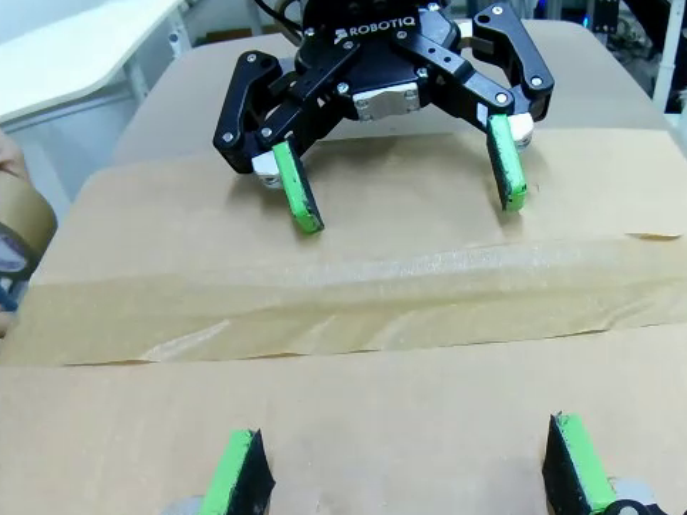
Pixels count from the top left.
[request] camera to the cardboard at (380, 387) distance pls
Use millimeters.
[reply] about 169 mm
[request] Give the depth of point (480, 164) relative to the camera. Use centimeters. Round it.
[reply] about 25 cm
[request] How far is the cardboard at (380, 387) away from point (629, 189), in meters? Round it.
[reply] about 0.16 m
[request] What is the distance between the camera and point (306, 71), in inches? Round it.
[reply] about 9 in
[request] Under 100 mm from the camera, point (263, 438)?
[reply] no
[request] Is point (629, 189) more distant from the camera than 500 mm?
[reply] no
